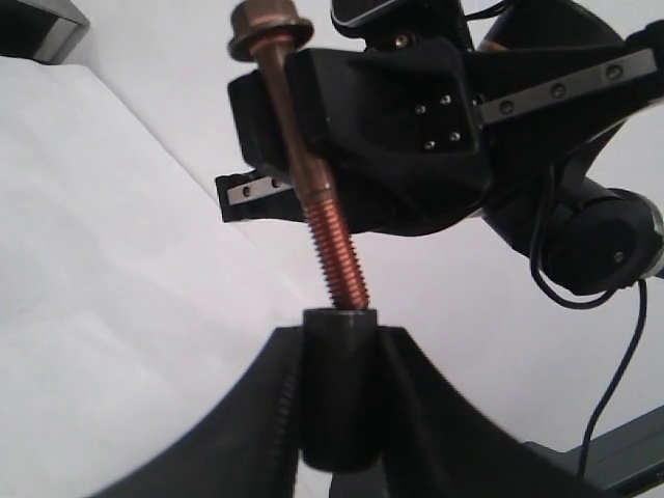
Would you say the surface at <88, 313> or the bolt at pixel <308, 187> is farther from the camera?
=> The surface at <88, 313>
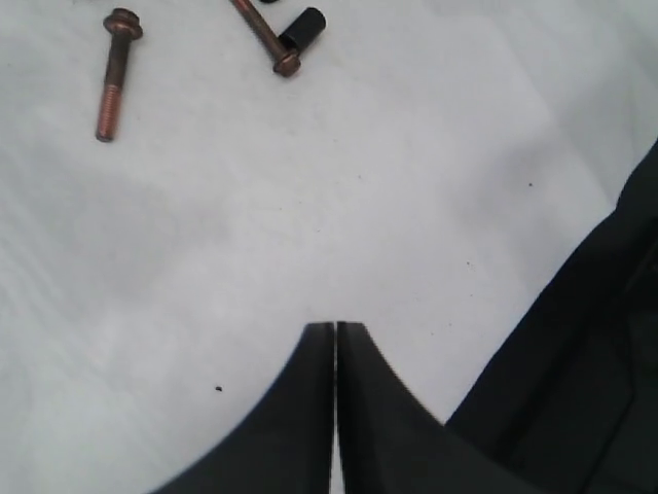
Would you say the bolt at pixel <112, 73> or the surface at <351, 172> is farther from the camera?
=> The surface at <351, 172>
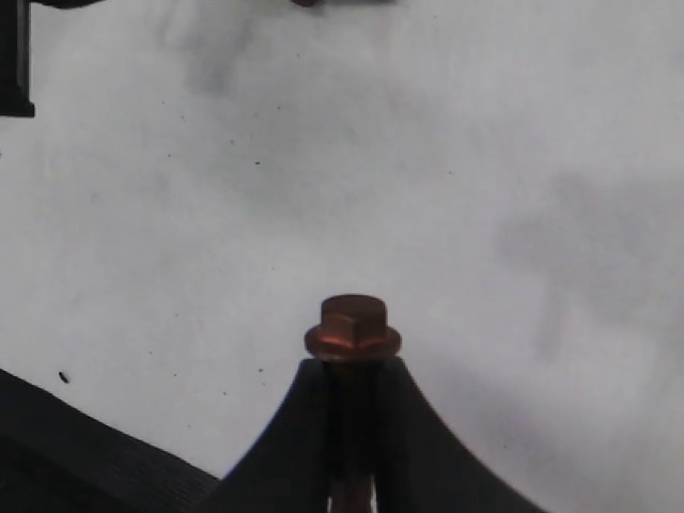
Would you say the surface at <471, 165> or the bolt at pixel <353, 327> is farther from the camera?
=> The surface at <471, 165>
